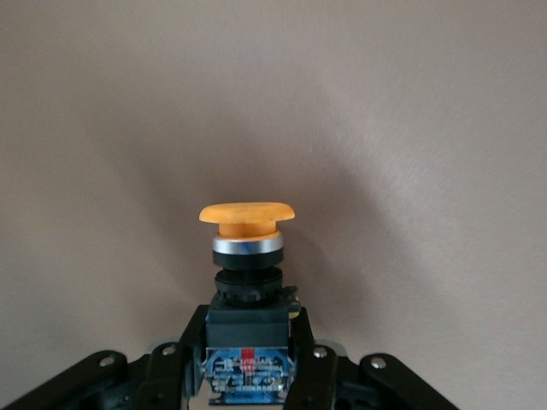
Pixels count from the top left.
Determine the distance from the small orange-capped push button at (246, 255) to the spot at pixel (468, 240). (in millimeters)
104 mm.
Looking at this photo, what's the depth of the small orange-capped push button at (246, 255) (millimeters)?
130 mm.
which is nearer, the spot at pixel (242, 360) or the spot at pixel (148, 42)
The spot at pixel (242, 360).
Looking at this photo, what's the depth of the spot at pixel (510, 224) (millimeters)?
150 mm.
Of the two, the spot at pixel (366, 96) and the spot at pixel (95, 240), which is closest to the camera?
The spot at pixel (366, 96).
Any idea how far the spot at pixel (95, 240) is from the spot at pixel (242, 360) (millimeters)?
106 mm.
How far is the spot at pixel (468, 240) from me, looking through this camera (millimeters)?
153 mm.
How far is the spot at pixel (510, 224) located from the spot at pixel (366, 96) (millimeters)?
89 mm.
